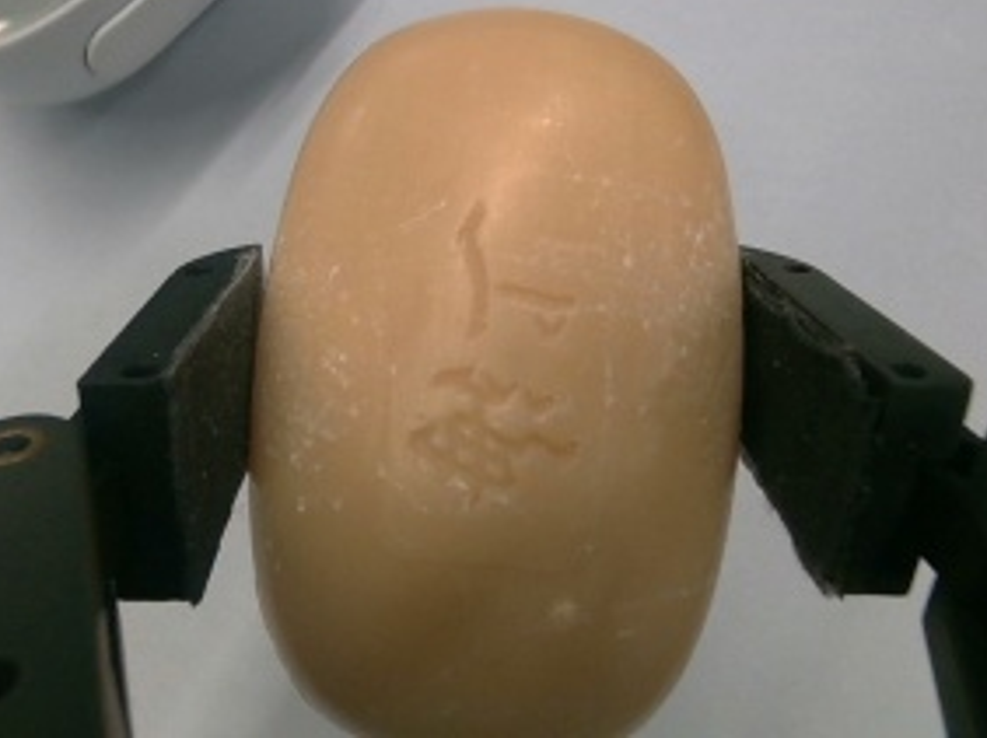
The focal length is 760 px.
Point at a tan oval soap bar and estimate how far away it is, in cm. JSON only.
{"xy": [498, 355], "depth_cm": 7.9}
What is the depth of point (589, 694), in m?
0.08
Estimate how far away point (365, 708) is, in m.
0.08
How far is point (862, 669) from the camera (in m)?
0.18
